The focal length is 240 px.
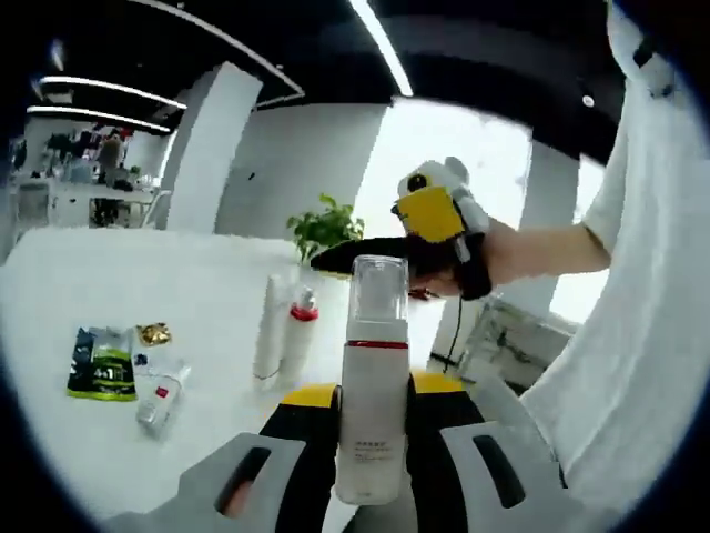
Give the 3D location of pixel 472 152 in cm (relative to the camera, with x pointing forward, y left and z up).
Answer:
(214.7, -122.5, 124.0)

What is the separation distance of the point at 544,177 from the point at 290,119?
3.421 meters

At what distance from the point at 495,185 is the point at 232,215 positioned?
11.851ft

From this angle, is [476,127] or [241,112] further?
[241,112]

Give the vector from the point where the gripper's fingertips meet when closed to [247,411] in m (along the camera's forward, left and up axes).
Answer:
(0.114, 0.144, -0.139)

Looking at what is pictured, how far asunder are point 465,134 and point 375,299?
9.118ft

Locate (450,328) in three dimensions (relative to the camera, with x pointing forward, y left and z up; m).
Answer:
(2.249, -0.941, -0.641)

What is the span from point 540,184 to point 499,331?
1.598m

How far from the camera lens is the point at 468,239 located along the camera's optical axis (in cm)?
19.9

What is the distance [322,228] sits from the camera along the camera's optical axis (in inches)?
40.05

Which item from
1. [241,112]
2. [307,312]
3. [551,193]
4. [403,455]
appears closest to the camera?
[403,455]

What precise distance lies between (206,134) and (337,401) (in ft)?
10.094

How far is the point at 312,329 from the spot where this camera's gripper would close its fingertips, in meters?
0.211

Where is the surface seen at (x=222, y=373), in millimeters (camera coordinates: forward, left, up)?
(282, 206, -161)

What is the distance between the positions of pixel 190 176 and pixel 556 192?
4121 millimetres

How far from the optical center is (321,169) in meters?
2.733

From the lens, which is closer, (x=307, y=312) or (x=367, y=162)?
(x=307, y=312)

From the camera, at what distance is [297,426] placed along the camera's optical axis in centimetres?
6.8

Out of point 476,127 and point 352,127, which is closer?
point 476,127

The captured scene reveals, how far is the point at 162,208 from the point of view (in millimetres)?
2002

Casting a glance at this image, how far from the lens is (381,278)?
0.121 m

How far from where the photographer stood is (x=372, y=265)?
125 mm

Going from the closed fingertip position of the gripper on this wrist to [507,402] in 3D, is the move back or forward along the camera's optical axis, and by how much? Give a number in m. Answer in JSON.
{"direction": "forward", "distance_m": 0.065}

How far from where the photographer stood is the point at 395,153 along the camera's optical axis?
2.449 m

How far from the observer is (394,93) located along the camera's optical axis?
2.369 meters

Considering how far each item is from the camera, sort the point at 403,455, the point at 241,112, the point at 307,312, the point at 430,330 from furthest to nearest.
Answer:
the point at 241,112, the point at 430,330, the point at 307,312, the point at 403,455

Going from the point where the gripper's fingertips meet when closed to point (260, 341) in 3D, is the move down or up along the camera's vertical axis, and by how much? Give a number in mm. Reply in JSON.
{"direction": "down", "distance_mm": 43}
